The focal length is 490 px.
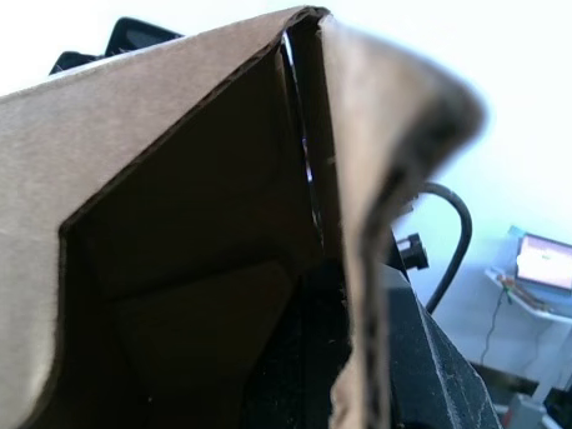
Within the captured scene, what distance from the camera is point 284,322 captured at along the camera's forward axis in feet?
0.244

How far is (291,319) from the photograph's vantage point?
7.4 centimetres

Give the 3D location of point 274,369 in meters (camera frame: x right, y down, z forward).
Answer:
(-0.002, 0.022, 0.067)

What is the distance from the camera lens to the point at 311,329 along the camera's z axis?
0.233 feet

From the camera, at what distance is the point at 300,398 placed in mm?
64

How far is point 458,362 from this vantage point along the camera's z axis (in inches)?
2.70

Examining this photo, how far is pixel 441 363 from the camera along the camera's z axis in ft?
0.218

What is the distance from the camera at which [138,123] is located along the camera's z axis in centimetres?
6.1

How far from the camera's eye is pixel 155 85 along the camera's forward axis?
0.063 metres

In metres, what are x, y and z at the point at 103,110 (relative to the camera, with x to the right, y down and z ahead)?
(-0.024, -0.013, 0.064)

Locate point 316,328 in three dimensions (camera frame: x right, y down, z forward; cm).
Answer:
(0.4, 1.7, 7.1)

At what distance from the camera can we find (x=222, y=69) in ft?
0.203

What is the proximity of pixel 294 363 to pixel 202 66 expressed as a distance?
0.136 feet
